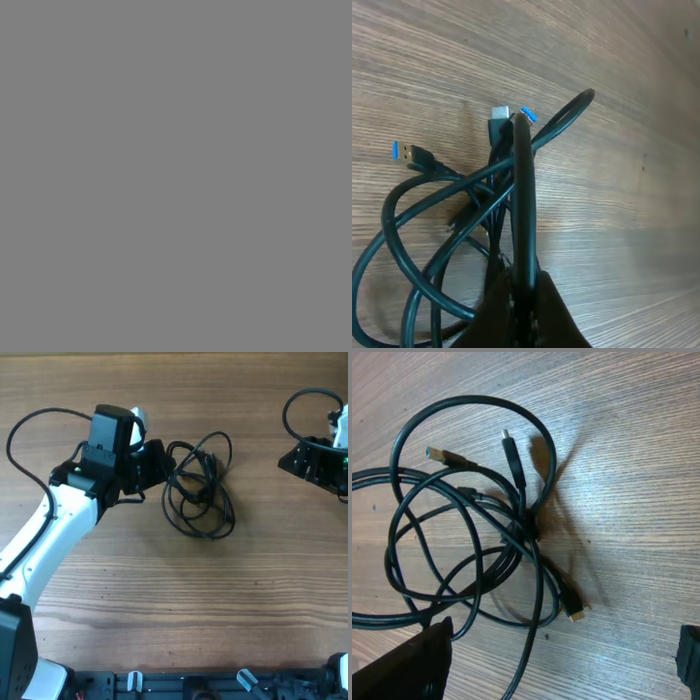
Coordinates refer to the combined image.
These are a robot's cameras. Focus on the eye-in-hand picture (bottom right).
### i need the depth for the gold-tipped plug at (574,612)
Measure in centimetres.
Approx. 27.0 centimetres

